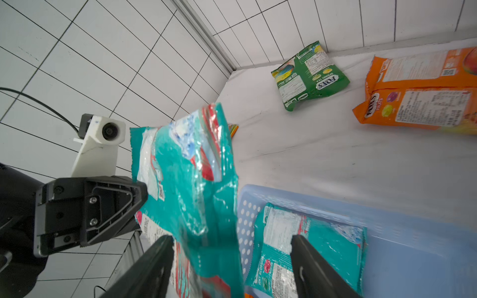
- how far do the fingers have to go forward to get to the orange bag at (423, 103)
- 17.5 cm
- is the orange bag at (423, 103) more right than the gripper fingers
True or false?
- true
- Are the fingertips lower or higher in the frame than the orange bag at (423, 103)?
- lower
